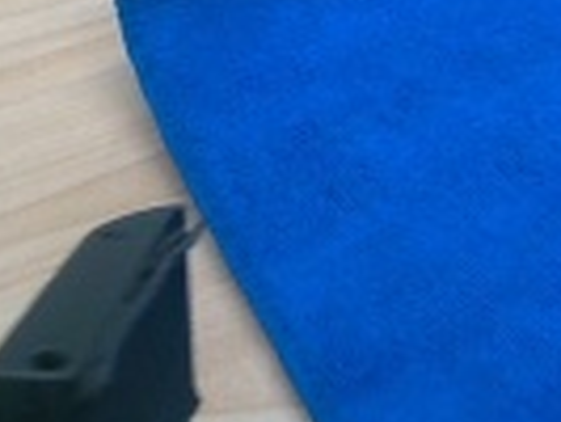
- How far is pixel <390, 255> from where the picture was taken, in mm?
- The camera is 198 mm from pixel <390, 255>.
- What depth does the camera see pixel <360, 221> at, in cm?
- 20.4 cm, roughly.
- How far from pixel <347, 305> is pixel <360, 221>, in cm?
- Around 2.2 cm, point to point.
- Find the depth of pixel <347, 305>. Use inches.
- Close to 7.5 in.
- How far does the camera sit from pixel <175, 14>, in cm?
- I'd estimate 24.0 cm.
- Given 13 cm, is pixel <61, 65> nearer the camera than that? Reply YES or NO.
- NO
